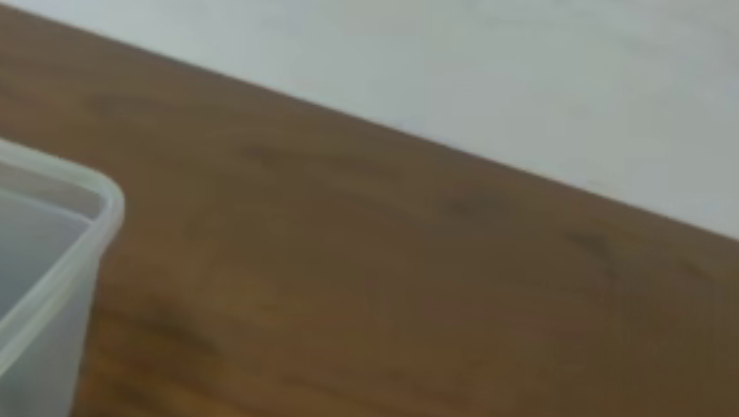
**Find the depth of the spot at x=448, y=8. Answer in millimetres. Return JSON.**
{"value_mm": 544}

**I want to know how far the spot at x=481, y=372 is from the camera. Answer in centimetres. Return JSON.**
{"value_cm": 39.7}

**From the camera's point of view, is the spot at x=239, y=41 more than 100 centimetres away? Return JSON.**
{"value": false}

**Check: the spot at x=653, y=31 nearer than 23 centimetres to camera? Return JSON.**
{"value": false}

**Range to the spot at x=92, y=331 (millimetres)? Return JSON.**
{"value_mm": 356}

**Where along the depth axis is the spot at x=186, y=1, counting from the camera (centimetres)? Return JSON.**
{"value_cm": 57.6}

